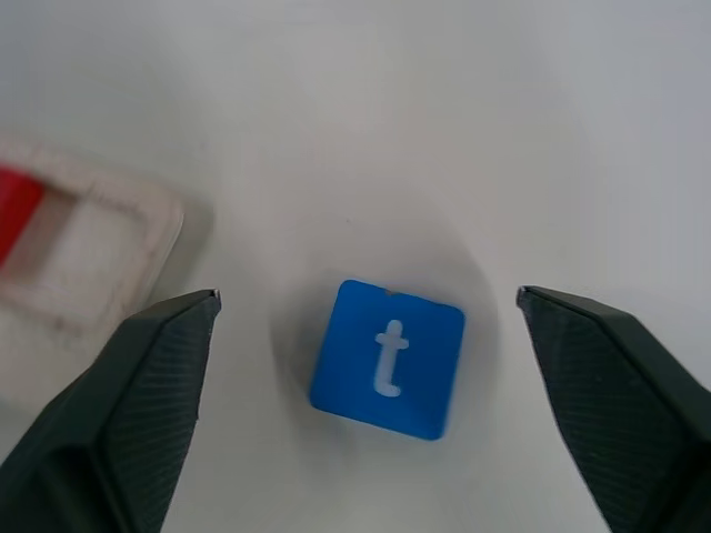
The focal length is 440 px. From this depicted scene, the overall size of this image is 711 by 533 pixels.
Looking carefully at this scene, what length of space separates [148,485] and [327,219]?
0.091 m

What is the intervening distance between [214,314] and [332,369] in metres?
0.033

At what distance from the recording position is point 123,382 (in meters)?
0.061

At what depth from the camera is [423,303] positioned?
119 millimetres

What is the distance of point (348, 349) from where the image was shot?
0.115 meters

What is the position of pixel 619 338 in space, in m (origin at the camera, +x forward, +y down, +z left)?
(0.069, 0.012, -0.043)

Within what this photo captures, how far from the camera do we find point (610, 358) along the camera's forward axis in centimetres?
6.9

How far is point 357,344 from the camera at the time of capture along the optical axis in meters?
0.115

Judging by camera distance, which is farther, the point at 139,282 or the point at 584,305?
the point at 139,282

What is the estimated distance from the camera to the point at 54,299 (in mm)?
124

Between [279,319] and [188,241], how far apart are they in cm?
3.8

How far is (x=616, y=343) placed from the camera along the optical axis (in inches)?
2.70

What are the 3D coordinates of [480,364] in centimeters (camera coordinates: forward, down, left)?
(12.4, 2.8, -3.7)

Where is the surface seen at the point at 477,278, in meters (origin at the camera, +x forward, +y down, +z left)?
(0.132, 0.004, -0.038)

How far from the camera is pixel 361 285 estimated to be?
122 millimetres

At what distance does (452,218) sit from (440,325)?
4.0cm

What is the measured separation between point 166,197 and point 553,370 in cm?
11.7

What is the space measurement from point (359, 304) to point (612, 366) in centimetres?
6.4

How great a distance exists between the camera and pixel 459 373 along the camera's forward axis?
0.123 meters

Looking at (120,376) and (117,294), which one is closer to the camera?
(120,376)

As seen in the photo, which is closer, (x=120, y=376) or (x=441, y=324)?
(x=120, y=376)
